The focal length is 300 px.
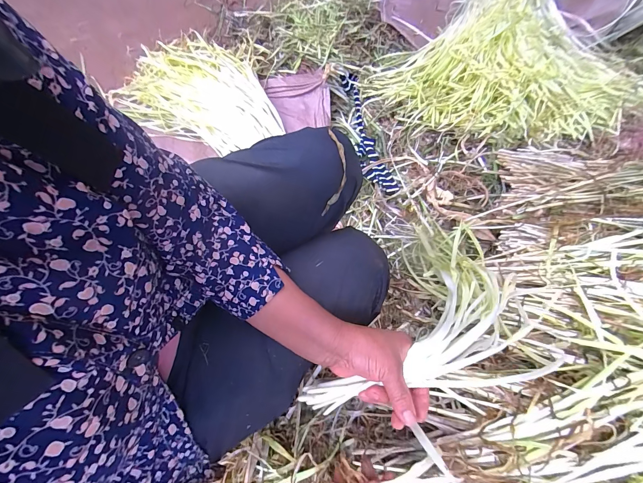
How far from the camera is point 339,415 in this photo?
1.688 ft

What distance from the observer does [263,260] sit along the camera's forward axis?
0.303m

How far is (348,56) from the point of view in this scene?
35.45 inches

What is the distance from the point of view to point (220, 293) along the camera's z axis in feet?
0.980

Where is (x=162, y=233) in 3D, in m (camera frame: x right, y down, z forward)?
(-0.138, -0.007, 0.260)

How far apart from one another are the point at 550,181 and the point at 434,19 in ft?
1.963

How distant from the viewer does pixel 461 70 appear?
0.738 m

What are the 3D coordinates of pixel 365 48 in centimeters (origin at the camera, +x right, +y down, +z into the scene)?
(13.1, -57.1, 89.3)

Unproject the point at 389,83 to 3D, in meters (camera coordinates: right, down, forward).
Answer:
(0.181, -0.421, 0.806)

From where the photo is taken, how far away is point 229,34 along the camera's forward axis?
3.169 feet

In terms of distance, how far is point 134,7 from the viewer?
109.5cm

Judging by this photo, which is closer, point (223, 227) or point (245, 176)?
point (223, 227)

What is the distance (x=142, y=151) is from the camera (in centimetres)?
23.8

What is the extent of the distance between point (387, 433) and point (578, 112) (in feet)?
2.612

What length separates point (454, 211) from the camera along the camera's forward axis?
2.118 ft

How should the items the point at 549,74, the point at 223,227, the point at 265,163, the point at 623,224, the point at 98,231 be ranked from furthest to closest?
the point at 549,74
the point at 623,224
the point at 265,163
the point at 223,227
the point at 98,231

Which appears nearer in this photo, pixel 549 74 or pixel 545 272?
pixel 545 272

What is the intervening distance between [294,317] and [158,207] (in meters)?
0.156

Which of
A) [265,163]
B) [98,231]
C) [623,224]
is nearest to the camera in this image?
[98,231]

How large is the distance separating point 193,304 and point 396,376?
0.226m

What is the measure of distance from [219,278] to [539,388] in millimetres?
440

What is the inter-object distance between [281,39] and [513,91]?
0.659m

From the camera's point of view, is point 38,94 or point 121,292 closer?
point 38,94
